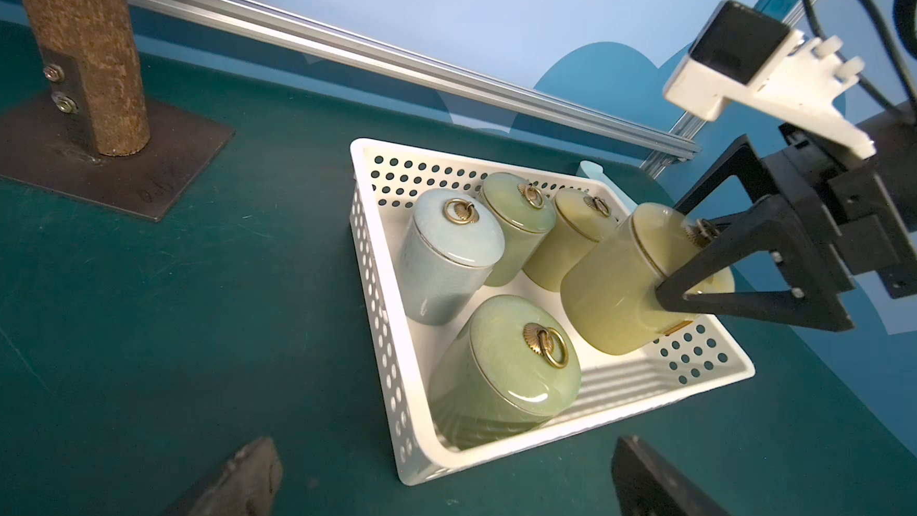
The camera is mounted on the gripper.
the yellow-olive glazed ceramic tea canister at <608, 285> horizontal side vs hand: right
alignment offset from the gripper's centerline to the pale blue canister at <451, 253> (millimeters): 3 to the right, then 30 down
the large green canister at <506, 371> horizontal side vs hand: right
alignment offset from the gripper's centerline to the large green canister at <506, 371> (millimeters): 33 to the right, then 61 down
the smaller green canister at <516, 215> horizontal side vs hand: right
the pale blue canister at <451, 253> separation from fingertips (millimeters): 159
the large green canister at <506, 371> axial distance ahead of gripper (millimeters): 83
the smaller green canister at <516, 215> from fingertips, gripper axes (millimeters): 61 to the right, then 31 down, then 222 forward
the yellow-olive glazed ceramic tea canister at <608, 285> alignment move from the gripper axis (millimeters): 111 to the right, then 45 down
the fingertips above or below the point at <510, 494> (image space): above
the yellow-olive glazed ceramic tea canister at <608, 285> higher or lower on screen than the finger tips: higher
